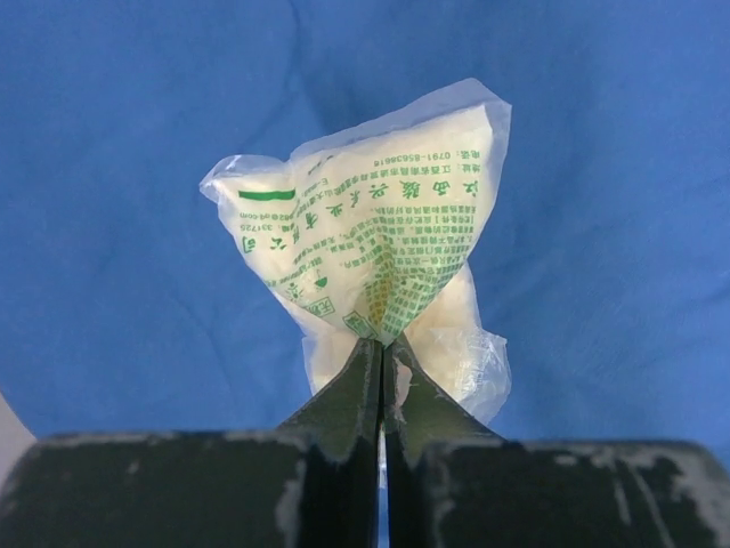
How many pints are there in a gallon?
8 pints
Depth reading at the spot at pixel 481,158 (centimeters)? Leave out the unit.
12.5
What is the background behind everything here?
A plain blue cloth-like surface
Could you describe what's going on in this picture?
A dark gripper reaches in from the bottom and pinches the middle of a clear plastic packet with pale contents. The packet is printed with green Chinese characters, and a blue surface fills the background.
Which is the closer of the two, the spot at pixel 235,357 or the spot at pixel 702,460?
spot at pixel 702,460
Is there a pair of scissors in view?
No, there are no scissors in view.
Less than 7 centimeters between the lens and the green-printed packet at 378,246?
no
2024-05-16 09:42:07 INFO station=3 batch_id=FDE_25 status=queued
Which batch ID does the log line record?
FDE_25
